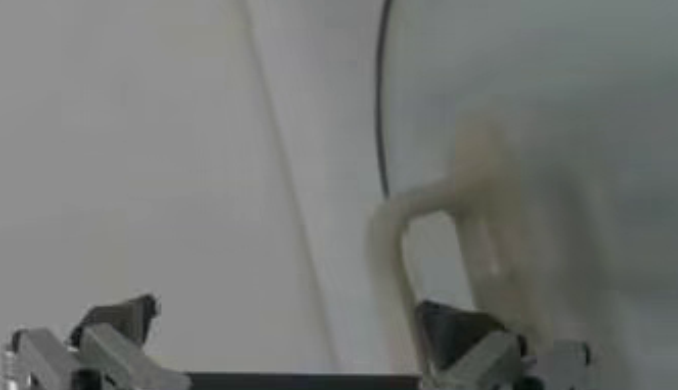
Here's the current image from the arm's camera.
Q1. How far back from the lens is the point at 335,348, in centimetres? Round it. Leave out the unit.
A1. 56

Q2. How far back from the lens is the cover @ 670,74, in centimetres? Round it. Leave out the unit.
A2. 18

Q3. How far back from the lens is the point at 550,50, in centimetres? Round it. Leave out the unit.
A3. 22

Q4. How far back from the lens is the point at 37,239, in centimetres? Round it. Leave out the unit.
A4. 51

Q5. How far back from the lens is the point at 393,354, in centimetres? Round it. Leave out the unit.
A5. 41

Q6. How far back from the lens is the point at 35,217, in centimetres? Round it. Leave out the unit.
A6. 51

